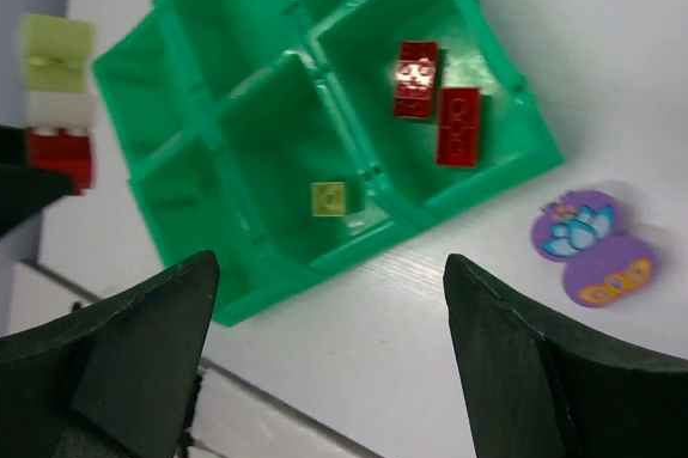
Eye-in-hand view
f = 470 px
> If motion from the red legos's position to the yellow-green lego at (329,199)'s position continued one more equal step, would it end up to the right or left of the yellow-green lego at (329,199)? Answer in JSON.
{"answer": "left"}
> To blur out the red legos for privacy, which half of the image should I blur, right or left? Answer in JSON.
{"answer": "right"}
